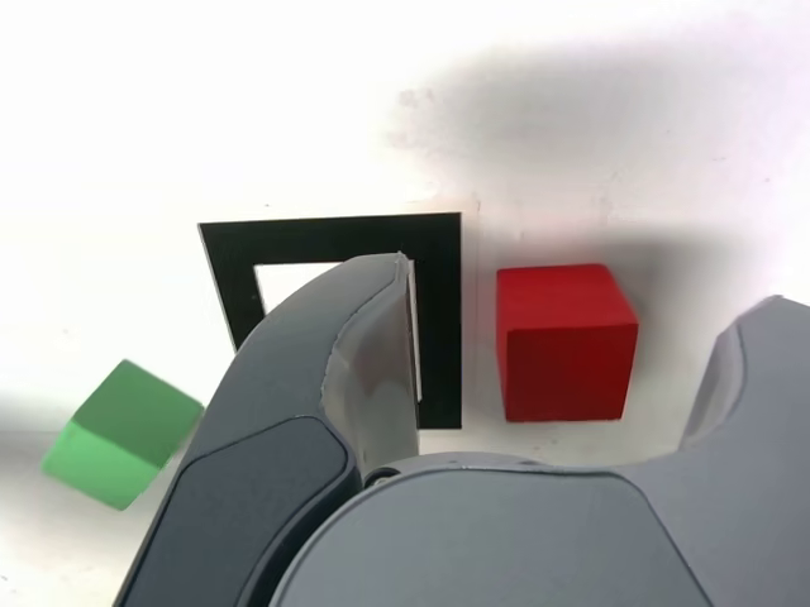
If this photo were mirrored top-to-bottom, would the green cube at (136,420) appear on the left or right of the red cube at (566,319)?
left
Which way should the camera pan to push the green cube at (136,420) further from the centre of the view, right or left?
right
